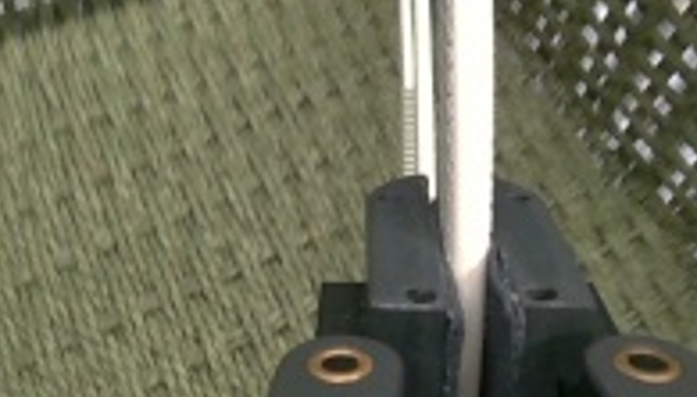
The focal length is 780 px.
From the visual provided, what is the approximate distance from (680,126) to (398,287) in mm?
178

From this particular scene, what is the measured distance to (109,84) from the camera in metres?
0.285

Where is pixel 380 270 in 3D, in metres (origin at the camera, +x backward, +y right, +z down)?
(-0.087, 0.004, 0.008)

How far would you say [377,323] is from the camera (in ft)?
0.263

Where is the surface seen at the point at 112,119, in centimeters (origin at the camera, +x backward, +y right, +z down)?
(-27.6, -8.3, -2.8)

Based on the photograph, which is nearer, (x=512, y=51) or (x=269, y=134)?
(x=269, y=134)

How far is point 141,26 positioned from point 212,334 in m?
0.131

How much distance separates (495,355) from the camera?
85mm

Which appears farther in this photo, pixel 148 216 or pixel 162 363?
pixel 148 216

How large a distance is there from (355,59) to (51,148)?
114 mm

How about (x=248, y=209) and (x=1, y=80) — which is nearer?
(x=248, y=209)

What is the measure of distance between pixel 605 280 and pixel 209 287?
0.125 metres

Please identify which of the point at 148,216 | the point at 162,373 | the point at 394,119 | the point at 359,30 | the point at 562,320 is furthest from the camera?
the point at 359,30

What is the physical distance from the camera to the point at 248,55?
29.4 cm

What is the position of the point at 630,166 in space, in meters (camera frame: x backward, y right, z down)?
(-0.261, 0.096, -0.011)

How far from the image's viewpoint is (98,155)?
269mm

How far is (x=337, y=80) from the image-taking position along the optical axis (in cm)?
28.9

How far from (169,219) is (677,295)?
0.165m

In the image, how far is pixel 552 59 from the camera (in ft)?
0.931

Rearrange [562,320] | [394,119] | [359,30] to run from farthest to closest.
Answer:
[359,30] > [394,119] > [562,320]

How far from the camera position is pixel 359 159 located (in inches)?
10.69

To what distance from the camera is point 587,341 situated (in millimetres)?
80

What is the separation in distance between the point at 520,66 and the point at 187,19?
0.426ft
